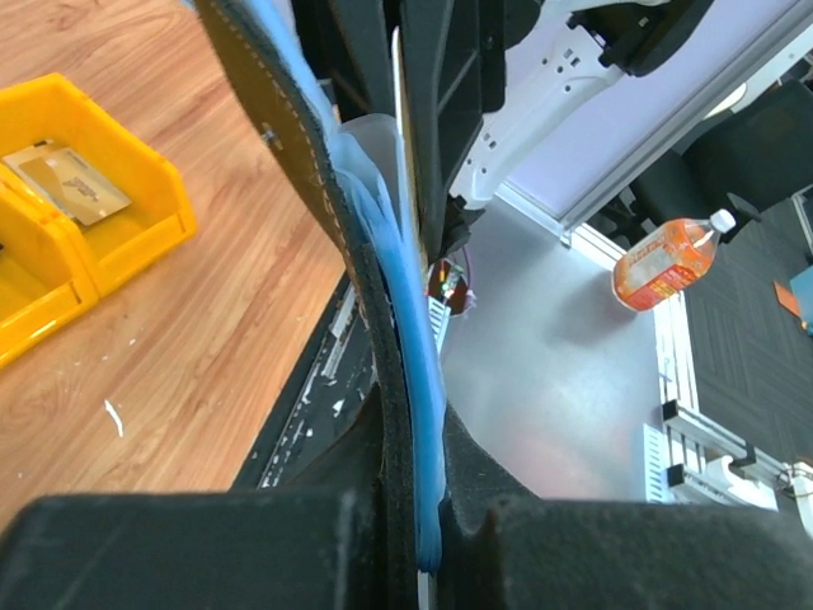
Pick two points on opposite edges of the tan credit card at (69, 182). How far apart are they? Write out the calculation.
Physical size ≈ 9.4 cm
Opposite edges: (28, 147), (107, 215)
Size in the image = √((107 - 28)² + (215 - 147)²) = 104 px
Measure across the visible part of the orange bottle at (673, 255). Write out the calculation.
Physical size ≈ 9.5 cm
Opposite edges: (656, 231), (693, 281)
Size in the image = √((693 - 656)² + (281 - 231)²) = 62 px
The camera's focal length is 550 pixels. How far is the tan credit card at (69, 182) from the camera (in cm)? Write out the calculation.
Depth = focal length × physical size / size in the image = 550 × 9.4 / 104 = 49.7 cm
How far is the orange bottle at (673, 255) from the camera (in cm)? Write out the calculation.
Depth = focal length × physical size / size in the image = 550 × 9.5 / 62 = 84.3 cm
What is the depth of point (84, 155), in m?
0.532
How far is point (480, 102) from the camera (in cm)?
18.7
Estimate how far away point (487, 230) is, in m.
0.815
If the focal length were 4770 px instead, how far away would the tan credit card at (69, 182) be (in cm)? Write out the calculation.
Depth = focal length × physical size / size in the image = 4770 × 9.4 / 104 = 431.1 cm
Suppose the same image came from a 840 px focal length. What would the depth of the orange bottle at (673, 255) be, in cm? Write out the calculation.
Depth = focal length × physical size / size in the image = 840 × 9.5 / 62 = 128.7 cm
